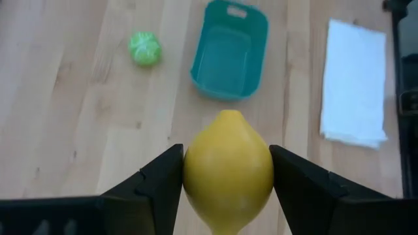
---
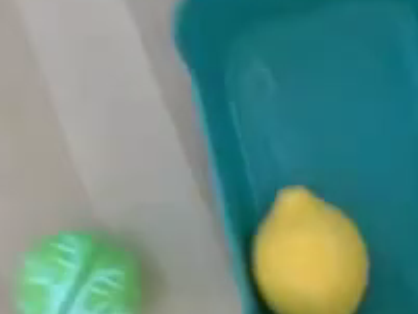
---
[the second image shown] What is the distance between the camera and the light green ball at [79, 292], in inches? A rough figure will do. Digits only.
10

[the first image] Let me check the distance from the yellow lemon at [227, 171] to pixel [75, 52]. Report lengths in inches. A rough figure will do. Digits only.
14

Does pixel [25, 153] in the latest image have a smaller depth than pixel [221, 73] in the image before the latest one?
Yes.

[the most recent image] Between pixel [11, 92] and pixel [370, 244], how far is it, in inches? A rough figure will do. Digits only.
7

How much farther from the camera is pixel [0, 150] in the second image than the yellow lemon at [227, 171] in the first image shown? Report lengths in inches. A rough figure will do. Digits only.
9

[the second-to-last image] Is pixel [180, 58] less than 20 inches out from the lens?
Yes.

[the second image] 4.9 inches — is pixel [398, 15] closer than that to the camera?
No.

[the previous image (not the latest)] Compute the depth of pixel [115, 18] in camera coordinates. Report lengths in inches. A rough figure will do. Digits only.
14

